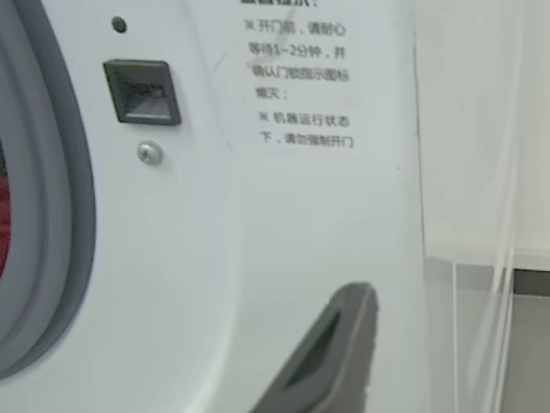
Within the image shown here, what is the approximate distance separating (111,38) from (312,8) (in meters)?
0.084

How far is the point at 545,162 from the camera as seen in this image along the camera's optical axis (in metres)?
0.792

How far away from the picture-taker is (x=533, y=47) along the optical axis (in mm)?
743

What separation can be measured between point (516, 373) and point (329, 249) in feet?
2.007

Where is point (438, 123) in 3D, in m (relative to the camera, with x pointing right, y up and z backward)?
(0.057, 0.031, -0.227)

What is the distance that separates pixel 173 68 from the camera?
0.795 feet

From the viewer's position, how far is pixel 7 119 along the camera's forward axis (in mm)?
275

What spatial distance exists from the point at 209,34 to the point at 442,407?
0.173 meters

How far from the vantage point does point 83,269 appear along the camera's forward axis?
0.310m

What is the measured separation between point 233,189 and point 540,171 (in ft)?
2.203

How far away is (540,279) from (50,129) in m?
0.748

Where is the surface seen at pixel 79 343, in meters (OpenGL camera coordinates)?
(-0.087, -0.065, -0.335)

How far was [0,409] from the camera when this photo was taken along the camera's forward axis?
0.386 metres

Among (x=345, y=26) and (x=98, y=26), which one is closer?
(x=345, y=26)

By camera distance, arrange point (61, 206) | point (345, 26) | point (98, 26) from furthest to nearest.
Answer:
1. point (61, 206)
2. point (98, 26)
3. point (345, 26)

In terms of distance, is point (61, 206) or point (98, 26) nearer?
point (98, 26)

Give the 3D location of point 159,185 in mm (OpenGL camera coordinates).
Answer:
(-41, 7, -269)

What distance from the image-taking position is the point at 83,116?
26.8 cm

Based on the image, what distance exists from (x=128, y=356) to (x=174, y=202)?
96 millimetres

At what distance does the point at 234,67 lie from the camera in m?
0.209

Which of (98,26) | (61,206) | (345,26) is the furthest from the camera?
(61,206)

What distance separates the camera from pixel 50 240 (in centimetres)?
30.0
